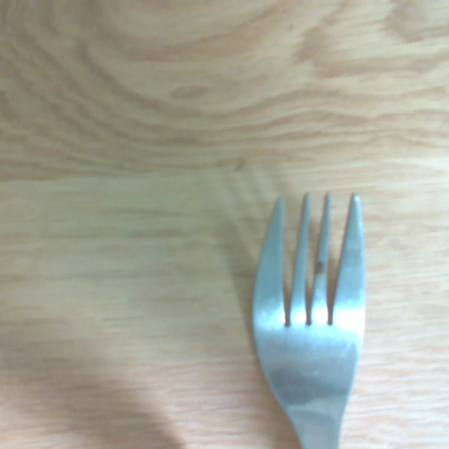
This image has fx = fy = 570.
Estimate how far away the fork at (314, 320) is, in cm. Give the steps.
True span ≈ 2.7 cm
Opposite edges: (253, 319), (364, 322)
Span in the image = √((364 - 253)² + (322 - 319)²) = 111 px
Distance = focal length · true span / span in the image = 570 · 2.7 / 111 = 13.9 cm
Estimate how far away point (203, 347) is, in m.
0.148
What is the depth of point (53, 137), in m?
0.149
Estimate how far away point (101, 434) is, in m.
0.148
